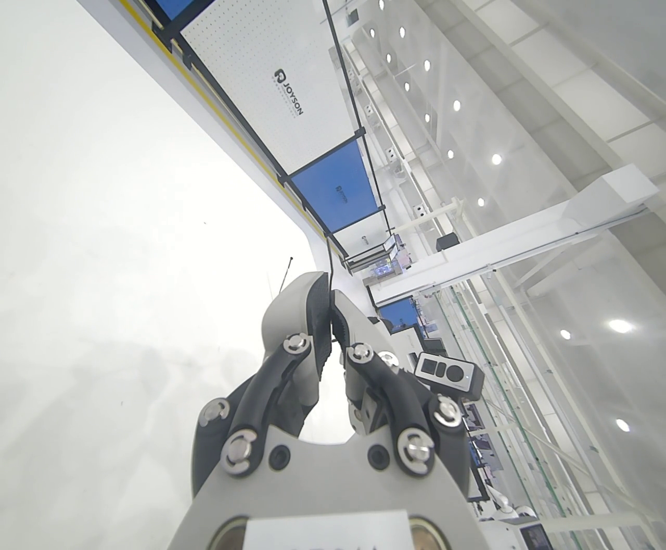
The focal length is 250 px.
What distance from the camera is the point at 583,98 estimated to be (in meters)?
2.135

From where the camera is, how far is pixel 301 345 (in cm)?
9.5

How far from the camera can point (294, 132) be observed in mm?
2109

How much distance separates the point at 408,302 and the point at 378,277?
2.432ft

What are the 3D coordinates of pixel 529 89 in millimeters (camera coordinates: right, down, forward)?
(2404, -2372, 2695)

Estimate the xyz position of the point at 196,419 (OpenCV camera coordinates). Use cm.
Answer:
(-12.6, 12.6, 22.5)

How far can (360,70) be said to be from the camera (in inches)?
195.67

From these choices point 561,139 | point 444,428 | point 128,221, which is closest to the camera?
point 444,428

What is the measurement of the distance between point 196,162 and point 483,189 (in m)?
4.813

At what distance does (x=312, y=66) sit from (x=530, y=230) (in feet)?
9.548

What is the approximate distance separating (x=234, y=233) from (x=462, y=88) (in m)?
4.846

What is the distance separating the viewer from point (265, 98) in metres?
1.816

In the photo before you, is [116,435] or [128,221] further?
[128,221]

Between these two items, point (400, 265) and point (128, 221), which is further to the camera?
point (400, 265)

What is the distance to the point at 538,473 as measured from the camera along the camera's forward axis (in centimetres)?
413.4

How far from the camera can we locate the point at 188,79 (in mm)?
1502

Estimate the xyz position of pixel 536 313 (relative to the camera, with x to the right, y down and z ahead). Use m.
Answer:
(3.534, 0.421, 3.939)

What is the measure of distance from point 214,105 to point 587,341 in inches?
198.84

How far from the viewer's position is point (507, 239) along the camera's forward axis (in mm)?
2950

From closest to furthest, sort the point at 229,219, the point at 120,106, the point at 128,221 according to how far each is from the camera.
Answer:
the point at 128,221 → the point at 120,106 → the point at 229,219

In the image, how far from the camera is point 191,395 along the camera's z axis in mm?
230

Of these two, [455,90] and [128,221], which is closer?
[128,221]

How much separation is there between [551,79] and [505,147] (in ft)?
3.309
